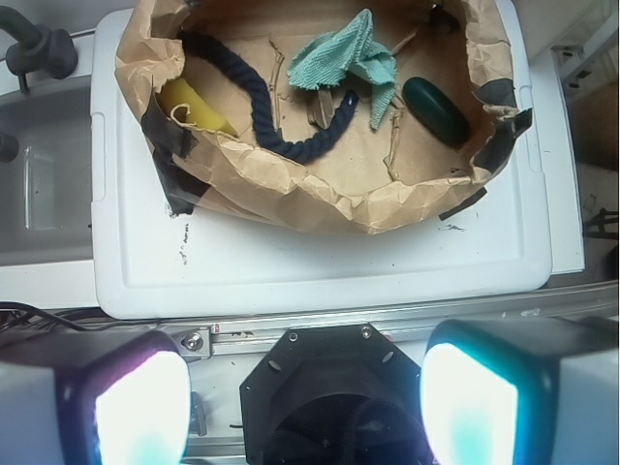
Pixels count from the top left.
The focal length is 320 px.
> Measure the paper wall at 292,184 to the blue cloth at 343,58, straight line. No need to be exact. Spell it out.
One hundred forty millimetres
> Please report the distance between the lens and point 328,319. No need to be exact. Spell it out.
Two hundred ninety-six millimetres
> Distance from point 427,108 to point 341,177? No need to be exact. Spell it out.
Ninety-six millimetres
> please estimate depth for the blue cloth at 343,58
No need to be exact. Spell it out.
Two hundred fifty-three millimetres
